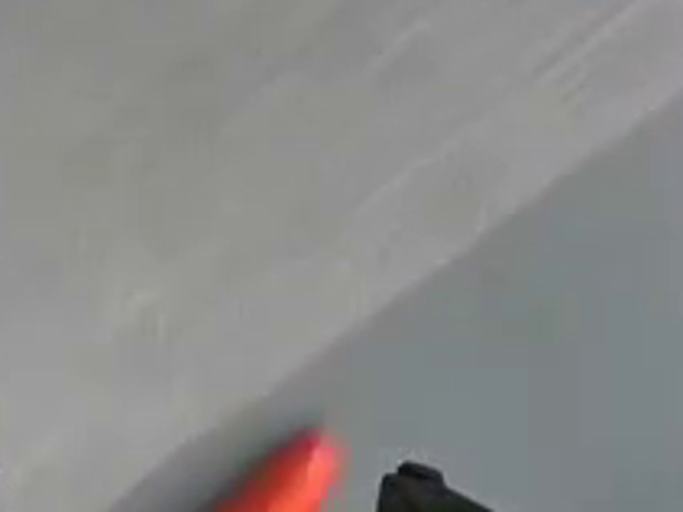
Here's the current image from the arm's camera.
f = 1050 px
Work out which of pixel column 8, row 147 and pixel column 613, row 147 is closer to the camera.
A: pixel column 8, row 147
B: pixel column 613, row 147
A
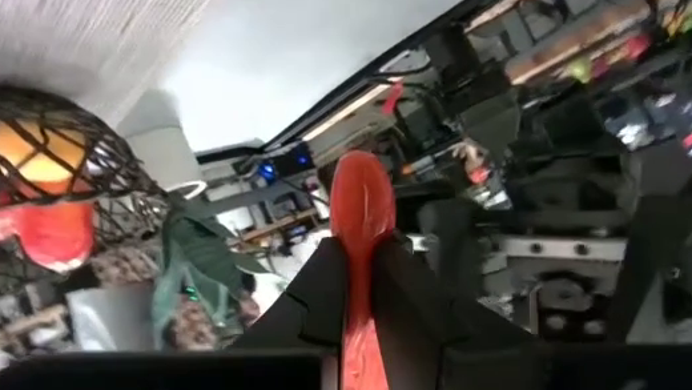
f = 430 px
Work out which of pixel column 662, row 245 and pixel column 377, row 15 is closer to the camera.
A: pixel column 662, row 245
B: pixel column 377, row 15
A
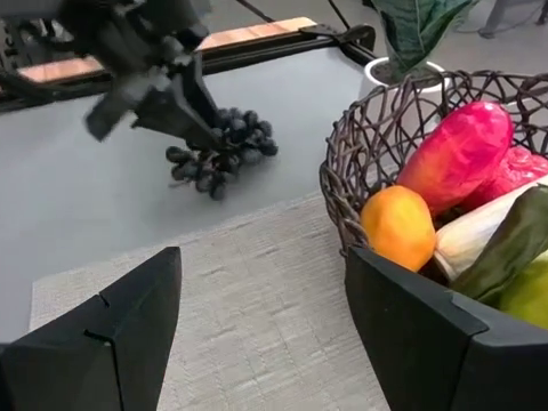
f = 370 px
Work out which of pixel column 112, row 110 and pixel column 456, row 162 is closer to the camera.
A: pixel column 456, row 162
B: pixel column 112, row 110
B
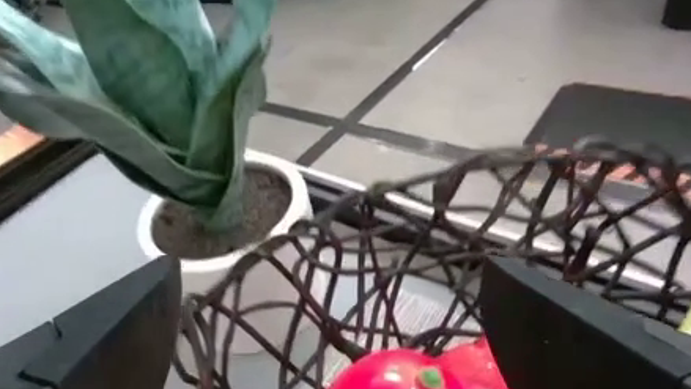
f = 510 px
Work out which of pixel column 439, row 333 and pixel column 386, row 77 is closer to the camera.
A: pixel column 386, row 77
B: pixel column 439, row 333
B
